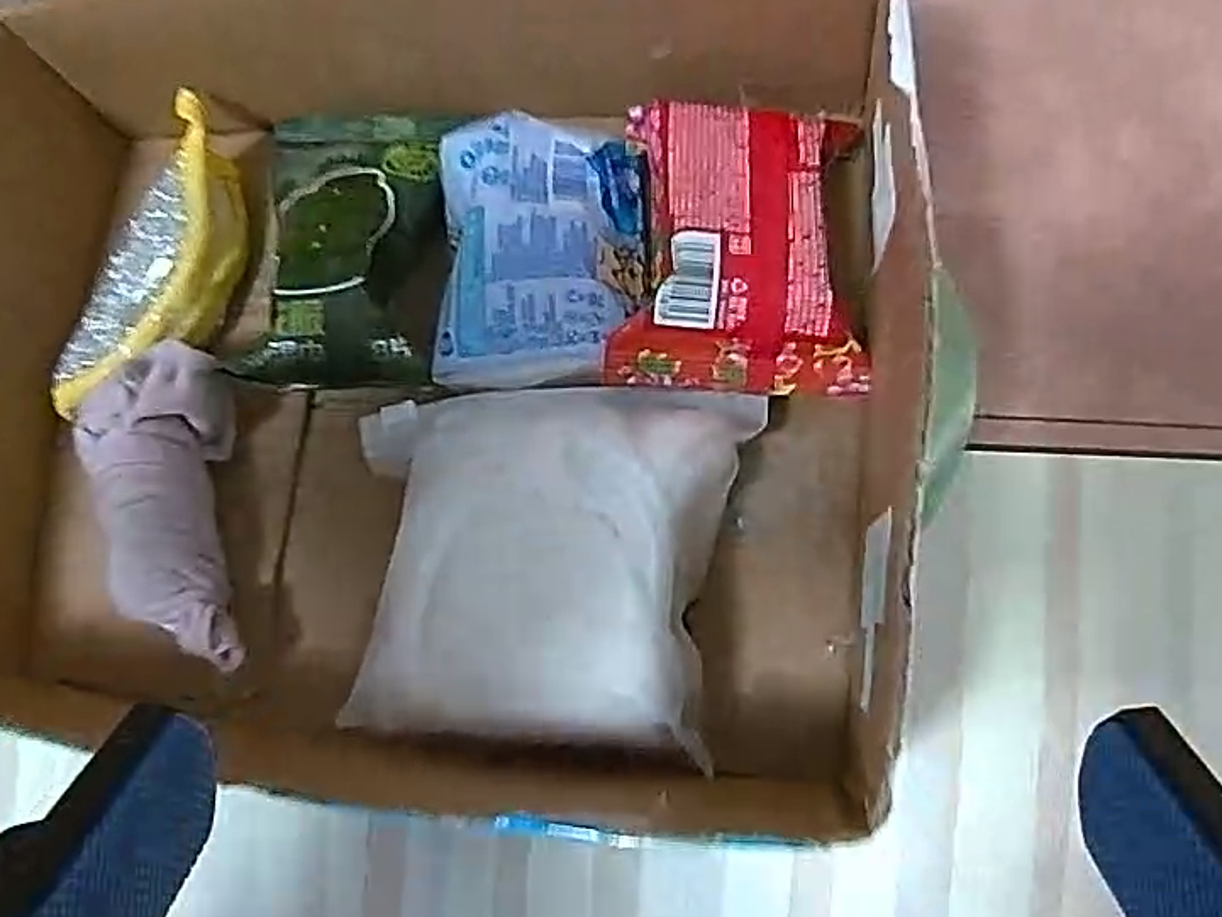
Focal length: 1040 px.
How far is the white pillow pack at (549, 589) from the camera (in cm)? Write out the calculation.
Actual span: about 10.9 cm
Edge pixels: (527, 745), (579, 391)
Span in the image = sqrt((579 - 527)^2 + (745 - 391)^2) = 358 px
Depth = focal length * actual span / span in the image = 1040 * 10.9 / 358 = 31.7 cm
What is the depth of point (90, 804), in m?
0.08
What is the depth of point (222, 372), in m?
0.35
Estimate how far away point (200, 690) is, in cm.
35.6
